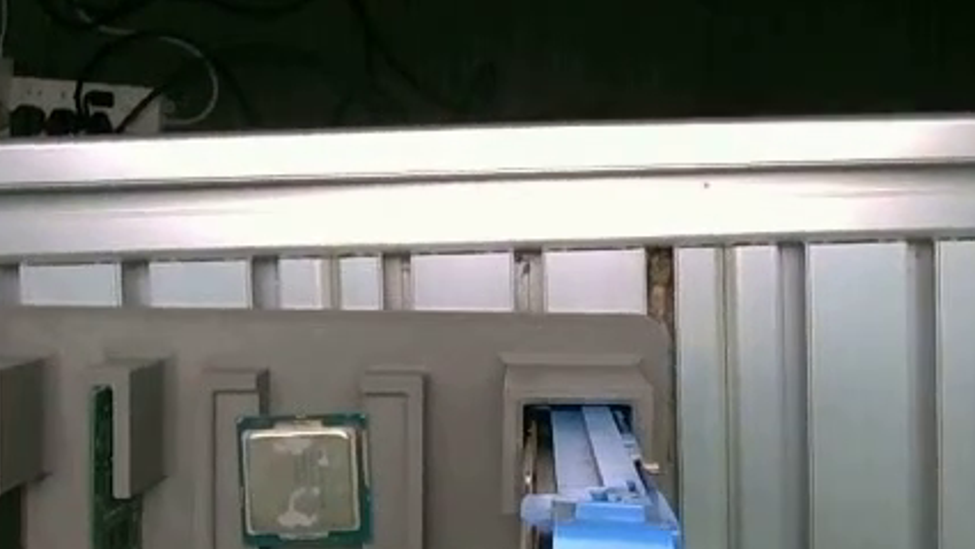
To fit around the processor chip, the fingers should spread 35 millimeters.
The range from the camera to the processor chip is 256 millimeters.
